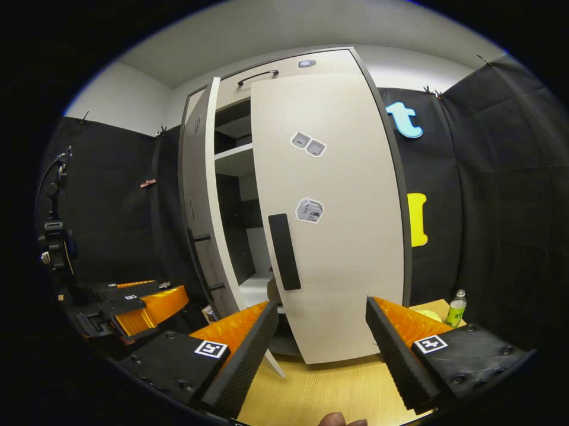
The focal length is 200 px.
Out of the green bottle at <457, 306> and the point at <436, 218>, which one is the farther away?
The point at <436, 218>
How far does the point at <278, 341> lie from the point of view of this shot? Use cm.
~47.5 cm
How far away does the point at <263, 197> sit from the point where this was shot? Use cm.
~35.4 cm
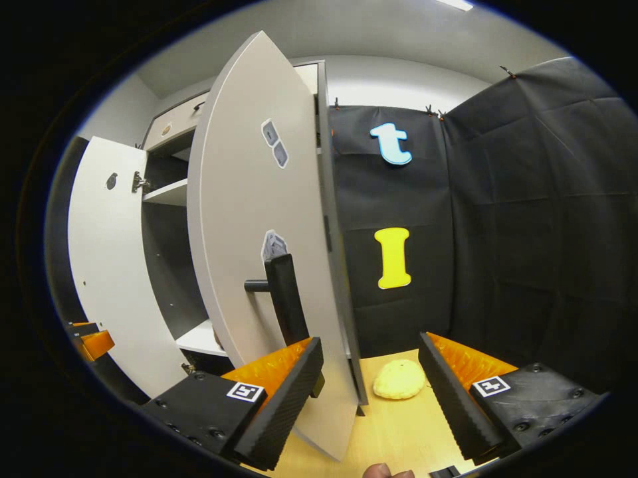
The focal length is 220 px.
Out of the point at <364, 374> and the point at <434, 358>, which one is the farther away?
The point at <364, 374>
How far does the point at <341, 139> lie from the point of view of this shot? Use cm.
~95.9 cm
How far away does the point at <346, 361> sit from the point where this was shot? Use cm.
~35.4 cm
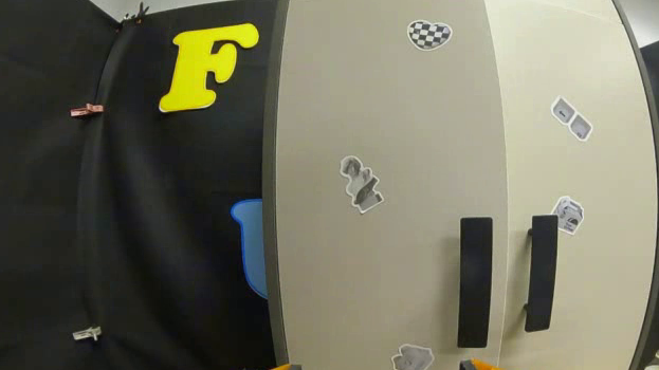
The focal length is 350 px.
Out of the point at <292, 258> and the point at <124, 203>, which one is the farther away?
The point at <124, 203>
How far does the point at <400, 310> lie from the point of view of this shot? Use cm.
~34.9 cm
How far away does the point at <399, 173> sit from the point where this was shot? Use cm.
~35.9 cm
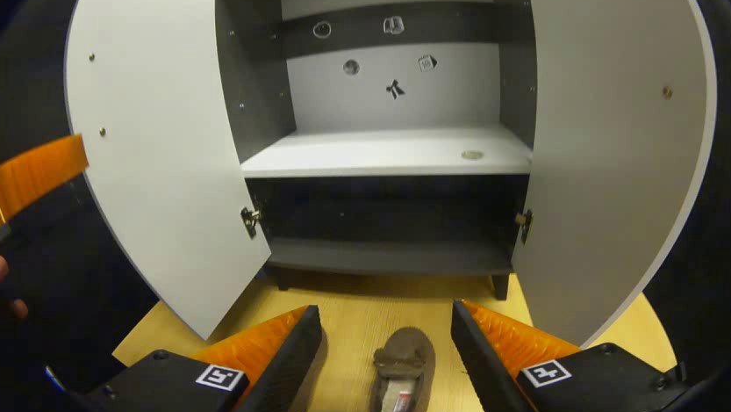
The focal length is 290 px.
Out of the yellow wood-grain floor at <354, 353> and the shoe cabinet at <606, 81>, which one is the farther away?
The yellow wood-grain floor
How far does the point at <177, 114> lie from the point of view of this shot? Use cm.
~29.2 cm
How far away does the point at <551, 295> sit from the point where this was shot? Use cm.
~27.0 cm
